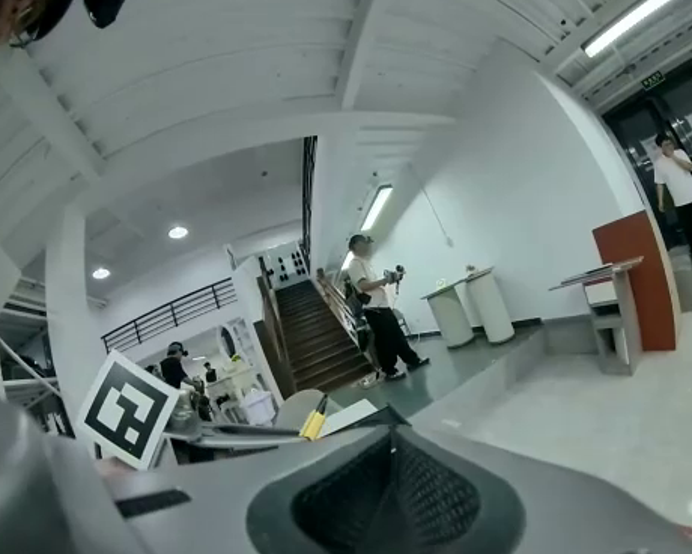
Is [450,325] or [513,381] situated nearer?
[513,381]

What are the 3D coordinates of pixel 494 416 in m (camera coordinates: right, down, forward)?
(1.072, 1.014, 1.240)

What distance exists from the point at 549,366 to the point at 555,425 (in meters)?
0.852

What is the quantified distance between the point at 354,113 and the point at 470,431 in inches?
108.36

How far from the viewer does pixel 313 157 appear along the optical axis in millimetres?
3358

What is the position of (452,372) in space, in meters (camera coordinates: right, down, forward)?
(0.960, 0.869, 1.802)

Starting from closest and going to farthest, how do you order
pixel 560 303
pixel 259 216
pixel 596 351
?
pixel 596 351 → pixel 560 303 → pixel 259 216

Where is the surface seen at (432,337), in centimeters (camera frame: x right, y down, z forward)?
(150.6, 105.6, 367.5)

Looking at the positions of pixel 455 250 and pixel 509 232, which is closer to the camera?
pixel 509 232

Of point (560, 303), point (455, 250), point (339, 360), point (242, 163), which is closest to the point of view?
point (560, 303)

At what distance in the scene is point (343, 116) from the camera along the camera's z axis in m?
1.868

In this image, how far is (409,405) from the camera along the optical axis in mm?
1547

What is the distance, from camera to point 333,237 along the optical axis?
436.5 centimetres

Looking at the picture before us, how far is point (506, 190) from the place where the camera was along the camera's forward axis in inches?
73.06

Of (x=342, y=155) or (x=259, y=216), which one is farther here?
(x=259, y=216)

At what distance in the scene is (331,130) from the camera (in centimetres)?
198.1

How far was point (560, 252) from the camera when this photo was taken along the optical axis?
1.447m

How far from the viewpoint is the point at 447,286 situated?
2596 mm

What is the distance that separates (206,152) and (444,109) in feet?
7.874

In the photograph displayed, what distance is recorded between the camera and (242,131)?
167.3 cm

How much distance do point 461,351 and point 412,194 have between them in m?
2.410

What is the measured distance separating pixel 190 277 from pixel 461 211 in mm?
8250

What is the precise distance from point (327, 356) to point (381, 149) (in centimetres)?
331.6
